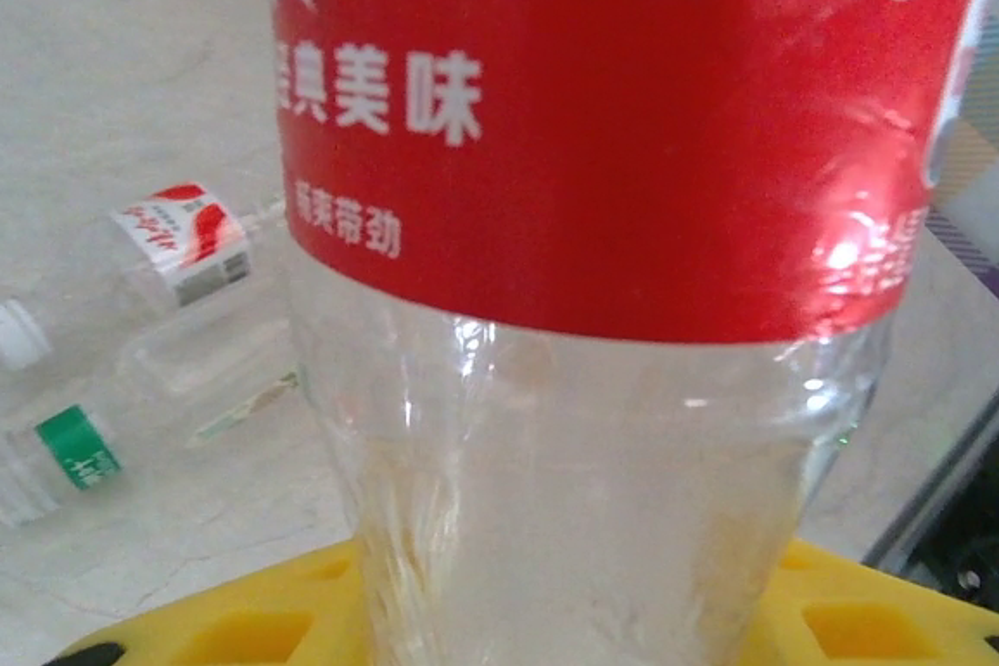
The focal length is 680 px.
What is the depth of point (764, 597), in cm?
7.0
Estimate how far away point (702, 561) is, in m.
0.063
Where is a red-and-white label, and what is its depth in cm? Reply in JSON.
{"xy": [194, 241], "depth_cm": 35.2}
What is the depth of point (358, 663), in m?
0.062
